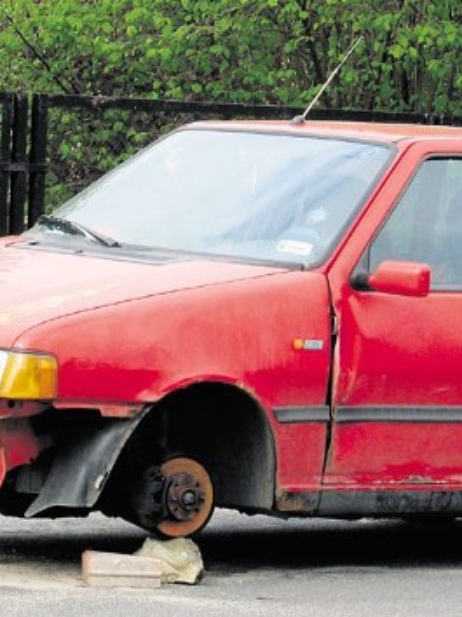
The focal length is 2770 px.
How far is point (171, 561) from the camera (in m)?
9.82
